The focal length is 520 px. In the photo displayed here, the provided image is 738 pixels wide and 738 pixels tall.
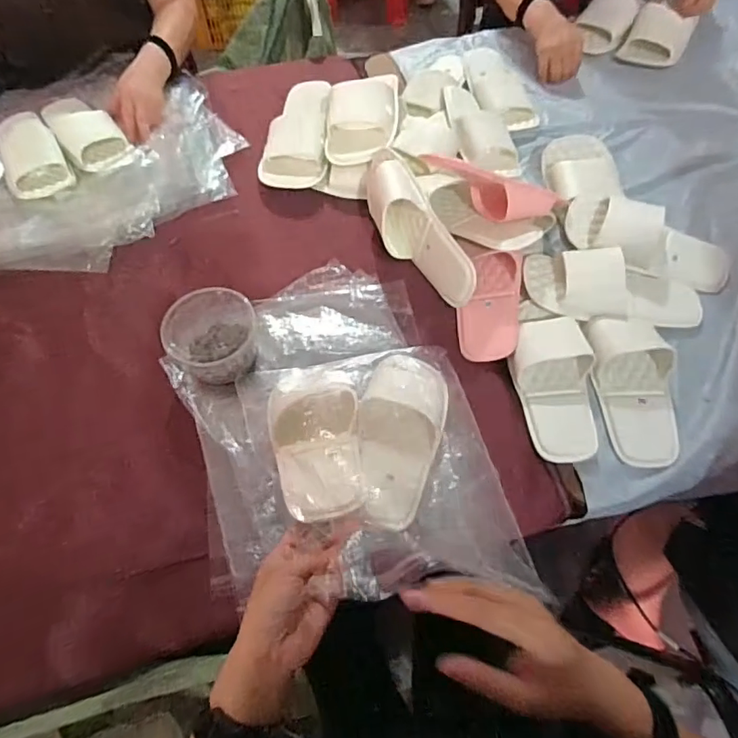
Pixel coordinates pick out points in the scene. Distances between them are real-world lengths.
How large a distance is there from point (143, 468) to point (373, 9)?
6.676 feet

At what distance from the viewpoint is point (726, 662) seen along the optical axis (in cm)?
66.8

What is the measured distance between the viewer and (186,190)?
2.655 ft

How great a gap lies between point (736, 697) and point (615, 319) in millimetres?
497

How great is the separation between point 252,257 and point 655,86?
0.89m

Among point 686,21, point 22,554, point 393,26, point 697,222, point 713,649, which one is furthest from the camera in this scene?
point 393,26

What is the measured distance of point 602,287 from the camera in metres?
0.68

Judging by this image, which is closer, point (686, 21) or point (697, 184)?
point (697, 184)

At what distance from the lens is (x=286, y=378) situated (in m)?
0.68

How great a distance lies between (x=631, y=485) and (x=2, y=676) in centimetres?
72.6

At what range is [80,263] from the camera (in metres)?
0.75

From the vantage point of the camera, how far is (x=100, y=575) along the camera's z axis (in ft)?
1.91

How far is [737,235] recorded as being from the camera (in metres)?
0.76

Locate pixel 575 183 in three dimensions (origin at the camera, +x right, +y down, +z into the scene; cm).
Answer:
(32.1, -29.0, 80.7)

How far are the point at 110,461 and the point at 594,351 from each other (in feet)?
2.08

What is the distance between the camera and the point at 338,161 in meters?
0.83

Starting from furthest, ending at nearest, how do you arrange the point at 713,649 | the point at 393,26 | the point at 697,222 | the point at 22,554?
the point at 393,26 > the point at 697,222 > the point at 713,649 > the point at 22,554

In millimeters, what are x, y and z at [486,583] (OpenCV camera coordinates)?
(83, 152, 365)

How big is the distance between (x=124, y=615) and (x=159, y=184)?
606 millimetres

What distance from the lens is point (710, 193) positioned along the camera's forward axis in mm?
799

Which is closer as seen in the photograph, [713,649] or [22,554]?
[22,554]

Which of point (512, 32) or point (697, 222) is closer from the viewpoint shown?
point (697, 222)

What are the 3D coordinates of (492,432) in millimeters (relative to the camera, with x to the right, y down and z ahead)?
(157, 81, 658)
